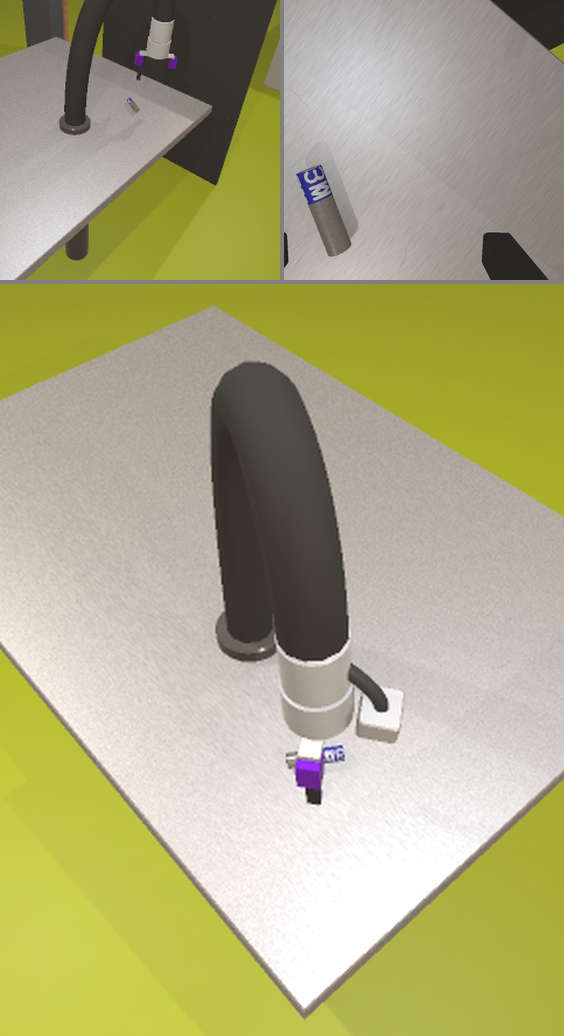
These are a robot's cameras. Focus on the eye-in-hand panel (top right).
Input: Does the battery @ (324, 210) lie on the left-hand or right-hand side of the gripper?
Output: Left
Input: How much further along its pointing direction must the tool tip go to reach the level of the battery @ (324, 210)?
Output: Around 76 millimeters
